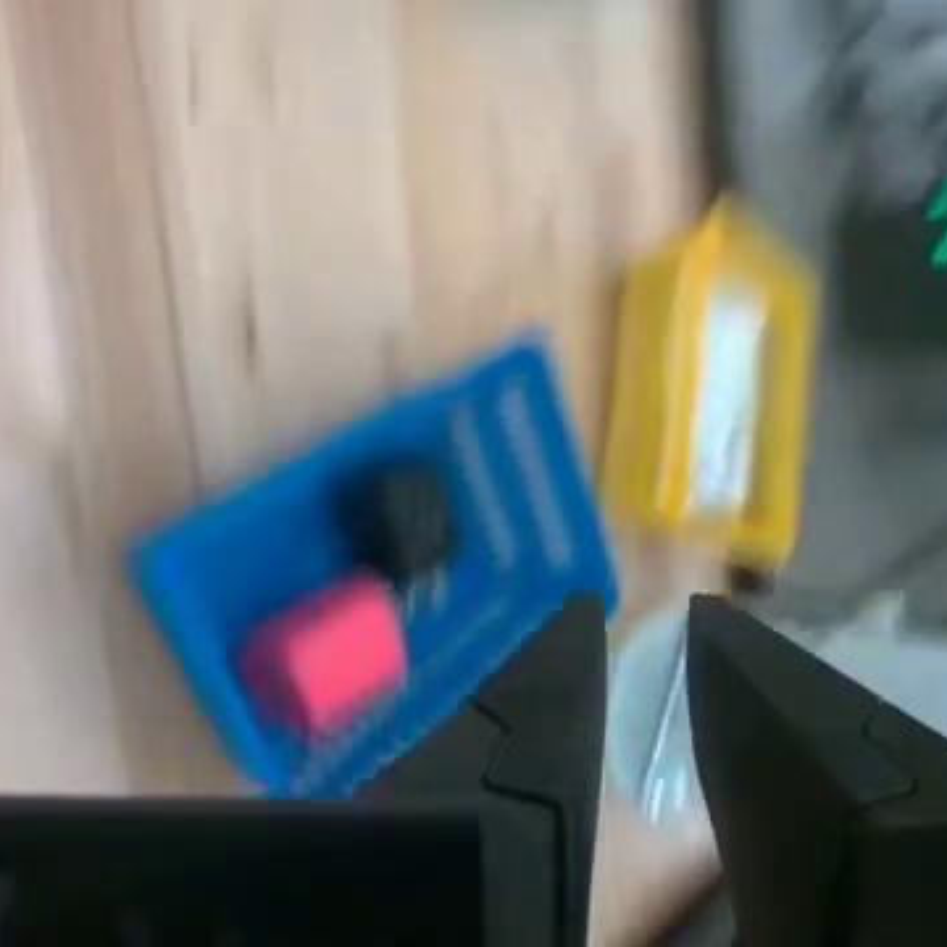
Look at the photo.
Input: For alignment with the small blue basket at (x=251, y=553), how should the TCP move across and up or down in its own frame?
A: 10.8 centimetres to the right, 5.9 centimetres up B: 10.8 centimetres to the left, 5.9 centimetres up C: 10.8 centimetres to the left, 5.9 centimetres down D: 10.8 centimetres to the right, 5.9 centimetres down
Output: C
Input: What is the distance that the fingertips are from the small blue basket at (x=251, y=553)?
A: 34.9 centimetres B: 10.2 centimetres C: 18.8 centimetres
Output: C
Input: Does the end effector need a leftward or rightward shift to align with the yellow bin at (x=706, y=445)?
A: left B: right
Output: B
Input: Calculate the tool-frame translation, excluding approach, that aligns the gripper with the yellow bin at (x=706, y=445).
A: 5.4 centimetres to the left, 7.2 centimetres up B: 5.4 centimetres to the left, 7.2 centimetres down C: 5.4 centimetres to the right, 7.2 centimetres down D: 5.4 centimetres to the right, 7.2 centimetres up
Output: C
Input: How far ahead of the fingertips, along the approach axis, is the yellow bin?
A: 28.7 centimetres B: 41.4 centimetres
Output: A
